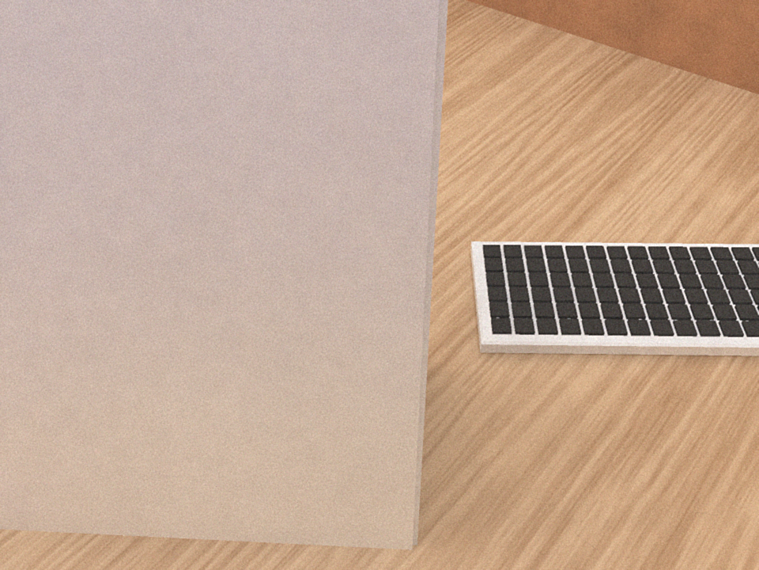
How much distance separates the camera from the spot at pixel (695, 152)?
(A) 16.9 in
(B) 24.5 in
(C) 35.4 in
C
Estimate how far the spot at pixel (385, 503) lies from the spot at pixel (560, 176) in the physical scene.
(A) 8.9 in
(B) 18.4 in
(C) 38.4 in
B
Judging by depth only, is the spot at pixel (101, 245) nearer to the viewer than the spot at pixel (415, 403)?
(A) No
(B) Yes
B
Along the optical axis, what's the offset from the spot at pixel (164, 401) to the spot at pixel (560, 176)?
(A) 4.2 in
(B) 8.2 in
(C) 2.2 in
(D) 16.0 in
D
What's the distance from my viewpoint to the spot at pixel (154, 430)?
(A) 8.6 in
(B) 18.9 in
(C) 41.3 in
B
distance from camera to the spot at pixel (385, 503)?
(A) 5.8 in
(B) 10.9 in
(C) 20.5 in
C
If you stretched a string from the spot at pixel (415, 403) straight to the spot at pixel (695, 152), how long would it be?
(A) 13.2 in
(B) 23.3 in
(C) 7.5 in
B
